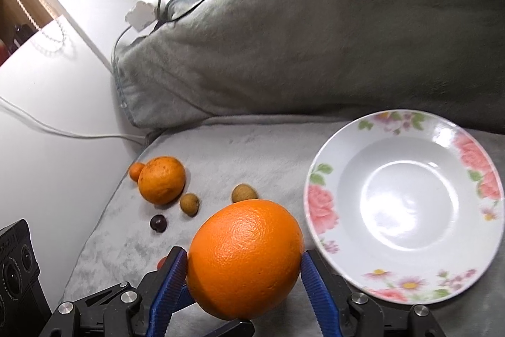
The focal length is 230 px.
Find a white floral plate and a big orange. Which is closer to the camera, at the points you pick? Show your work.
White floral plate: at (405, 202), depth ≈ 15.6 cm
Big orange: at (245, 254), depth ≈ 10.4 cm
Comparison: 10.4 < 15.6
Closer: big orange
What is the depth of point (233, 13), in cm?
18.8
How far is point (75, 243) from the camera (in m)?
0.361
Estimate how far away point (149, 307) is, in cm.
7.0
